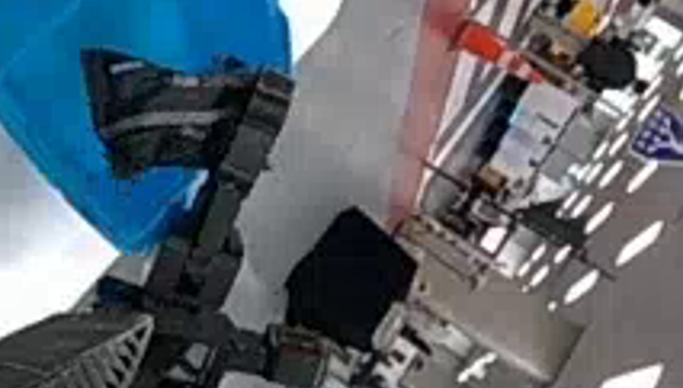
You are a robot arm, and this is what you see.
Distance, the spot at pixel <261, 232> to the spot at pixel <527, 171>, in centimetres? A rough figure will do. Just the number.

583

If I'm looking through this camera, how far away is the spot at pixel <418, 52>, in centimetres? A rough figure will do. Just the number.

463

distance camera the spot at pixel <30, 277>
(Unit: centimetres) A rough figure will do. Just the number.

67

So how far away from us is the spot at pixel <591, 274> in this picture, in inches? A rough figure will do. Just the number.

298

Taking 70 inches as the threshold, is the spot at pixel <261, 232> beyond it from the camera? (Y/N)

Y

